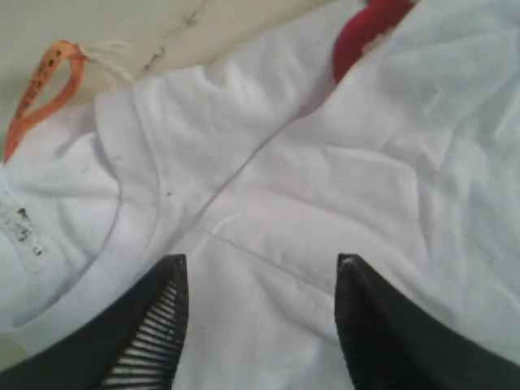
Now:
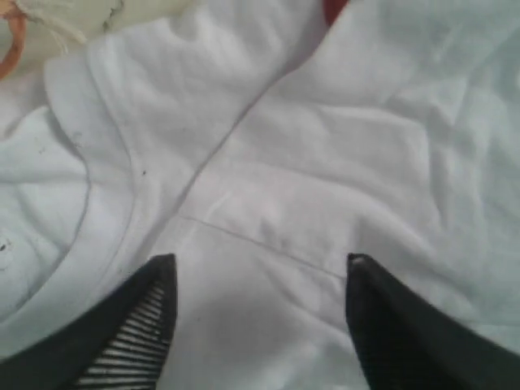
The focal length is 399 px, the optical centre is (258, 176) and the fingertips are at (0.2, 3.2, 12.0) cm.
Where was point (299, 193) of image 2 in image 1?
[301, 218]
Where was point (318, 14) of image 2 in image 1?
[328, 72]
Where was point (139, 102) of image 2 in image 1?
[171, 134]
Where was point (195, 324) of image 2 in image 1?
[201, 332]
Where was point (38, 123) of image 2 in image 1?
[85, 146]
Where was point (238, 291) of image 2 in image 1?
[242, 301]
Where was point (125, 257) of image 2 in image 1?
[145, 265]
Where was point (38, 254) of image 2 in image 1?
[68, 261]
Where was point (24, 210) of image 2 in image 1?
[62, 221]
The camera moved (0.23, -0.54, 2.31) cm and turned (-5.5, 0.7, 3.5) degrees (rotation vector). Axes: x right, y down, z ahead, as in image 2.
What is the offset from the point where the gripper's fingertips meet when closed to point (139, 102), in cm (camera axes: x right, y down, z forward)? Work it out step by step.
Same point in image 1: (171, 134)
Lens distortion: small
Corrected for the turn = (171, 134) rotated by (5.5, -0.7, -3.5) degrees = (161, 100)
Shift in x = 161 − 139 = 22 px
Pixels from centre = 161 − 258 = -97 px
Depth = (focal length × move right − pixels from centre × move ahead) / shift = (399 × 0.23 − (-97) × 2.31) / 22 = (91.77 − (-224.07)) / 22 = 315.84 / 22 = 14.4 cm
Right of the camera = (x − centre x) × depth / focal length = (139 − 258) × 14.4 / 399 = -4.3 cm
Down from the camera = (y − centre y) × depth / focal length = (102 − 176) × 14.4 / 399 = -2.7 cm
From the fingertips = (right, down, depth) − fingertips = (-4.3, -2.7, 14.4) − (0.2, 3.2, 12.0) = (-4.5, -5.9, 2.4) cm
If I closed now, would that point be between the fingertips? no
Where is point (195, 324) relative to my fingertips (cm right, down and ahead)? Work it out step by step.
Same point in image 1: (201, 332)
Lens distortion: small
Corrected for the turn = (201, 332) rotated by (5.5, -0.7, -3.5) degrees = (206, 293)
Shift in y = 293 − 324 = -31 px
Pixels from centre = 293 − 176 = 117 px
Depth = (focal length × move down − pixels from centre × move ahead) / shift = (399 × (-0.54) − 117 × 2.31) / (-31) = (-215.46 − 270.27) / (-31) = -485.73 / (-31) = 15.7 cm
Right of the camera = (x − centre x) × depth / focal length = (195 − 258) × 15.7 / 399 = -2.5 cm
Down from the camera = (y − centre y) × depth / focal length = (324 − 176) × 15.7 / 399 = 5.8 cm
From the fingertips = (right, down, depth) − fingertips = (-2.5, 5.8, 15.7) − (0.2, 3.2, 12.0) = (-2.7, 2.6, 3.7) cm
If I closed now, would that point be between the fingertips? no
